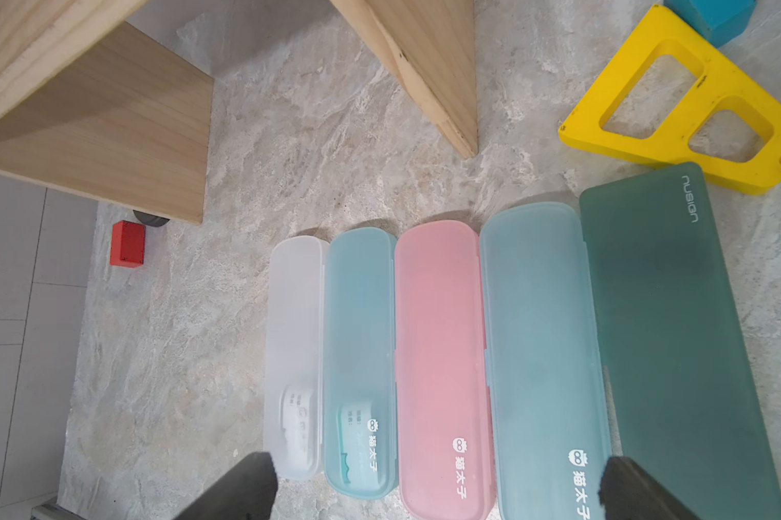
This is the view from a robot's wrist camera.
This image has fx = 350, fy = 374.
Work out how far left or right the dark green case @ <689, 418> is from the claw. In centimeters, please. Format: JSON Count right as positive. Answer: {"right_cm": 14.2}
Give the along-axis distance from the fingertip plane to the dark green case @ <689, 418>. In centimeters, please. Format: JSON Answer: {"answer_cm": 8.0}
